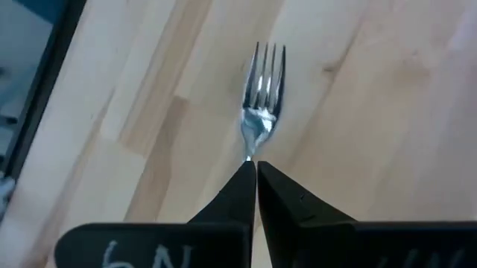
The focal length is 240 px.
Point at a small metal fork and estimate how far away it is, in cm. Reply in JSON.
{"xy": [264, 88], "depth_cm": 14.6}
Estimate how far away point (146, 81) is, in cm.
16.8
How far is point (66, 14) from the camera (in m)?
0.182
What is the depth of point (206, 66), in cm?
15.8
